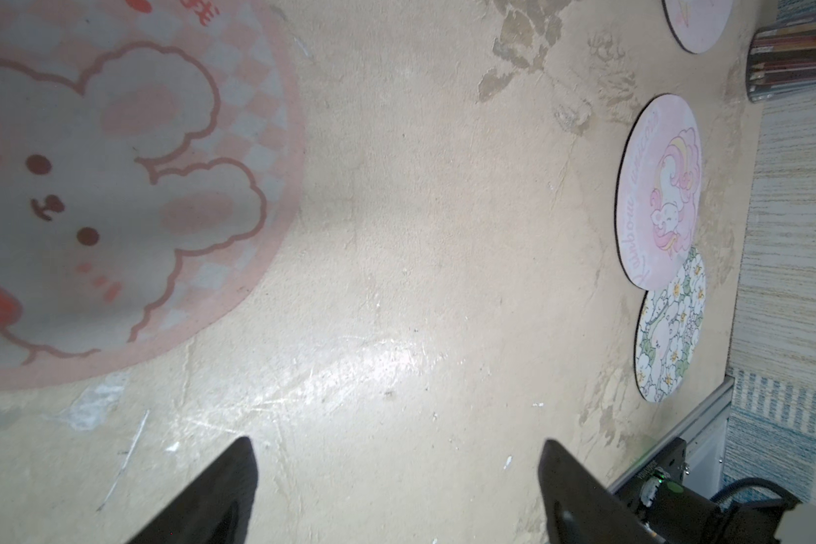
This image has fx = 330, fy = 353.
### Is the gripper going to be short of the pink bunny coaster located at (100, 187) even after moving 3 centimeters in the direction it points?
yes

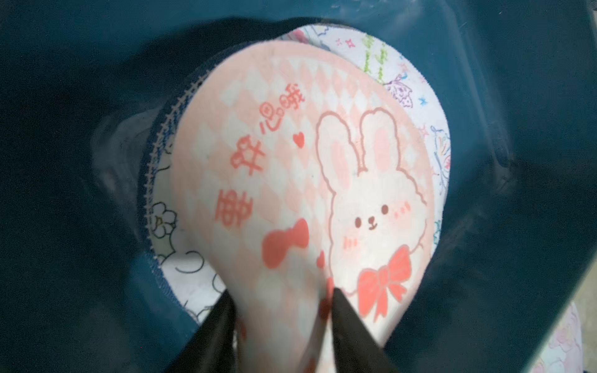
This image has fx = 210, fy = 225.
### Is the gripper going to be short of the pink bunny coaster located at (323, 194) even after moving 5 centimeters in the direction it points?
no

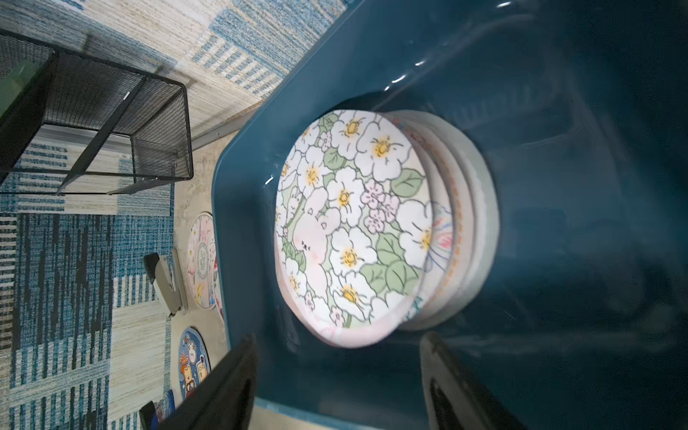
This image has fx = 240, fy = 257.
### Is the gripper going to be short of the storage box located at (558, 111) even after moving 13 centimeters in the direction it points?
no

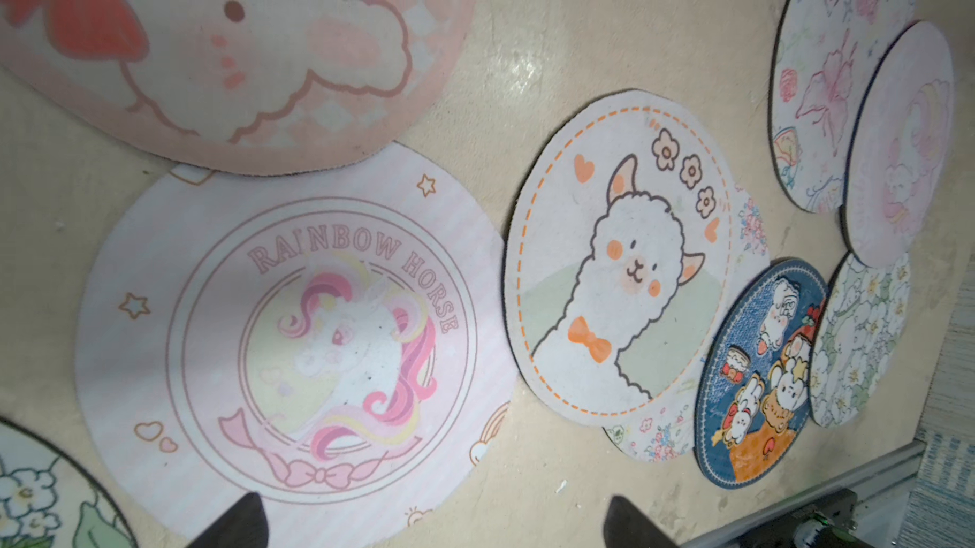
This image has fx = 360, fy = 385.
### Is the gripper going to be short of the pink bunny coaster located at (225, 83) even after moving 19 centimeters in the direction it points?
no

